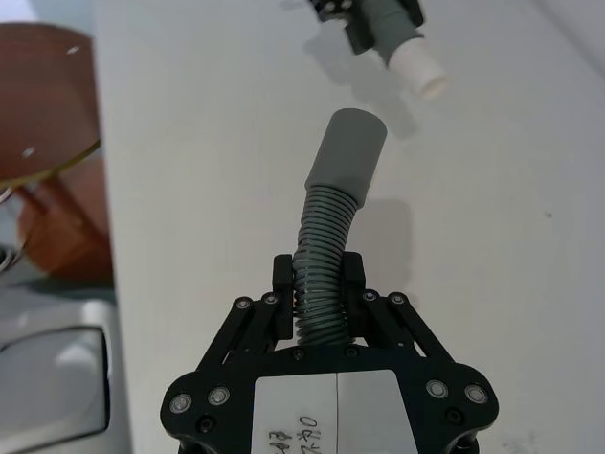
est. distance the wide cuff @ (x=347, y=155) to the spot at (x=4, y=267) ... 87.5 cm.
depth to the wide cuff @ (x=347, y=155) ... 16.5 cm.
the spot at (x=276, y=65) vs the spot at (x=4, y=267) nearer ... The spot at (x=276, y=65).
